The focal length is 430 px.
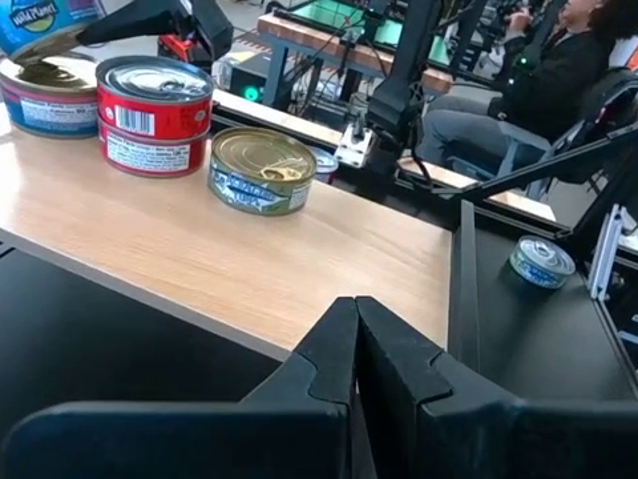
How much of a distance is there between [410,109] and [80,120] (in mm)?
483

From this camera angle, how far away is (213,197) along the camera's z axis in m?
0.334

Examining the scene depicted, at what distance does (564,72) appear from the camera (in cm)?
180.3

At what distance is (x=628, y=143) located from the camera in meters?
0.630

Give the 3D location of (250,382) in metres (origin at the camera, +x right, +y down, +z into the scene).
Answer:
(-0.061, 0.128, 0.384)

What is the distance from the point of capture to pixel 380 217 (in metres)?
0.374

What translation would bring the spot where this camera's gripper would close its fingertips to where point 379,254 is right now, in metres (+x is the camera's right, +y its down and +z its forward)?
(0.036, -0.008, 0.219)

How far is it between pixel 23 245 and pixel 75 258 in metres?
0.035

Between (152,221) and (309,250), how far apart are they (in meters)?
0.109

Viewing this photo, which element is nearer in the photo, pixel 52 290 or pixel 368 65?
pixel 52 290

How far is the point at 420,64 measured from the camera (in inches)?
24.98

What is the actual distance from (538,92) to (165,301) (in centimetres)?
200.6

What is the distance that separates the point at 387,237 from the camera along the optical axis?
350 mm

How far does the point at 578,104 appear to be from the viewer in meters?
1.892

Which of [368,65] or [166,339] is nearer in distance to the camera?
[166,339]

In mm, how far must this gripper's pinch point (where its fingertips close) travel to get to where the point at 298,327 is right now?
144

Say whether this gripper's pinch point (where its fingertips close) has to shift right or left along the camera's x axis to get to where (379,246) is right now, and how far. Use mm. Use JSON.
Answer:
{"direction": "right", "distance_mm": 37}

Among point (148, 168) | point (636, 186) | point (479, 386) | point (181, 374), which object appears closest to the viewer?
point (479, 386)

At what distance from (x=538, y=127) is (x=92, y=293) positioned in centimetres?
205.2

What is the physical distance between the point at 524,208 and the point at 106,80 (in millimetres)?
756

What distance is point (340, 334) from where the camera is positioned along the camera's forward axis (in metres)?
0.081

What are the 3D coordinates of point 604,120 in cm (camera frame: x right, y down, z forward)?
(128.1, -53.5, 192.3)

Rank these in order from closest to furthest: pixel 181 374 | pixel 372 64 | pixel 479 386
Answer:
pixel 479 386
pixel 181 374
pixel 372 64

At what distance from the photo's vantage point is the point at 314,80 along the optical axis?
2813mm

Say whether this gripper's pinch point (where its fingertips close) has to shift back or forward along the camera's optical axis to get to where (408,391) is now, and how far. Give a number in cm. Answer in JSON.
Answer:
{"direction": "back", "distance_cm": 4.6}

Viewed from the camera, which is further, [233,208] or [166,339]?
[166,339]

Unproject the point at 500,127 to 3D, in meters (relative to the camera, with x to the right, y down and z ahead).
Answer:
(0.850, -0.526, 2.016)
